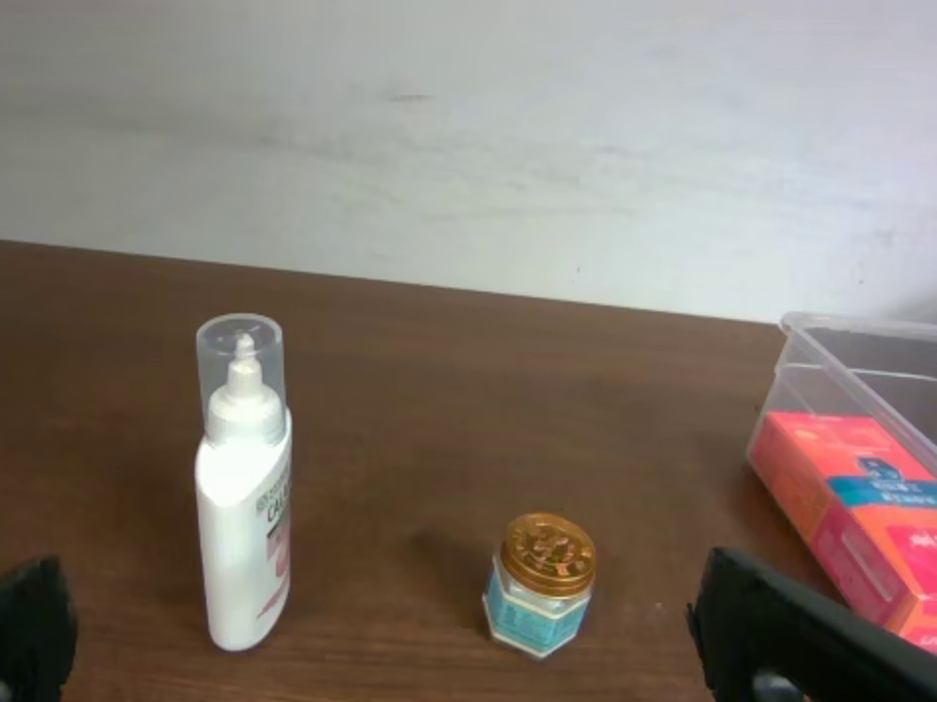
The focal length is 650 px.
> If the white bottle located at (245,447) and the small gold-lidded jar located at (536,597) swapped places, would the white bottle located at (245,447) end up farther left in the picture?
no
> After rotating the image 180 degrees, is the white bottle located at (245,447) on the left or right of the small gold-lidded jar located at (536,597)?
right
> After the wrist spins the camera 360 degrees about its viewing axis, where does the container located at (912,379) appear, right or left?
right
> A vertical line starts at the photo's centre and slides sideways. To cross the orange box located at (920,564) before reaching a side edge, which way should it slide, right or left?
right
